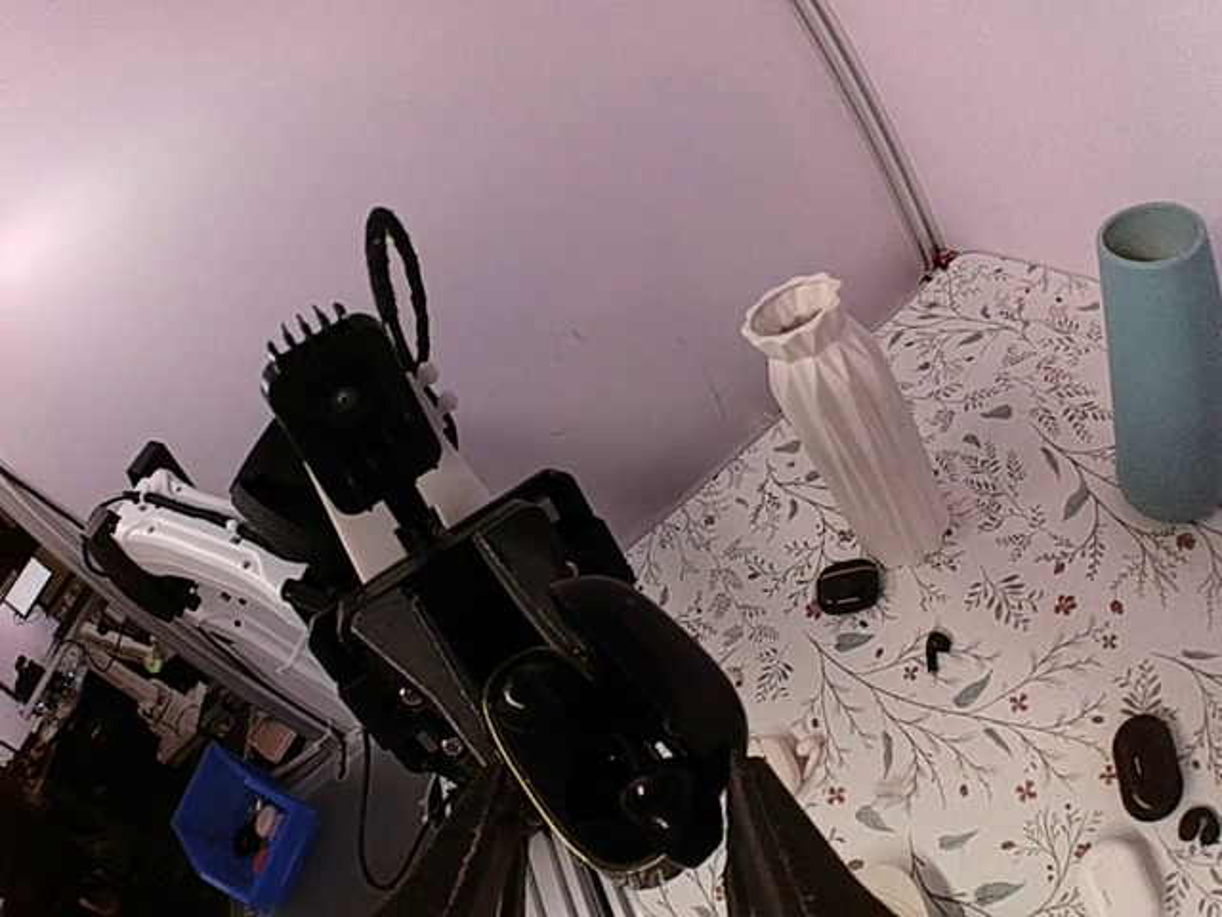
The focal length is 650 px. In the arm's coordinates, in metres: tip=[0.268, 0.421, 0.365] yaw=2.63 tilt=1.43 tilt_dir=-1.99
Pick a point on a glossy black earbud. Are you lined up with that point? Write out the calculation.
Glossy black earbud: pixel (663, 793)
Going straight down, the gripper lands at: (625, 789)
Error right in the picture: about 0.007 m
Error up in the picture: about -0.003 m
Picture right, in the arm's axes = (cos(yaw), sin(yaw)) = (cos(2.63), sin(2.63)) = (-0.872, 0.490)
Picture up, in the arm's axes = (-sin(yaw), cos(yaw)) = (-0.490, -0.872)
Move = error right * picture right + error up * picture up = 0.007 * (-0.872, 0.490) + (-0.003) * (-0.490, -0.872) = (-0.005, 0.006) m
Target = tip + move = (0.268, 0.421) + (-0.005, 0.006) = (0.263, 0.427) m
Length of the move = sqrt((-0.005)^2 + 0.006^2) = 0.008 m
Lined up (within 0.02 m)? 0.008 < 0.02, so yes
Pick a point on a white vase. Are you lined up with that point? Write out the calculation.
White vase: pixel (852, 413)
Going straight down, the gripper lands at: (625, 789)
Error right in the picture: about 0.065 m
Error up in the picture: about 0.289 m
Picture right, in the arm's axes = (cos(yaw), sin(yaw)) = (cos(2.63), sin(2.63)) = (-0.872, 0.490)
Picture up, in the arm's axes = (-sin(yaw), cos(yaw)) = (-0.490, -0.872)
Move = error right * picture right + error up * picture up = 0.065 * (-0.872, 0.490) + 0.289 * (-0.490, -0.872) = (-0.198, -0.220) m
Target = tip + move = (0.268, 0.421) + (-0.198, -0.220) = (0.070, 0.201) m
Length of the move = sqrt((-0.198)^2 + (-0.220)^2) = 0.296 m
Lined up (within 0.02 m)? 0.296 >= 0.02, so no
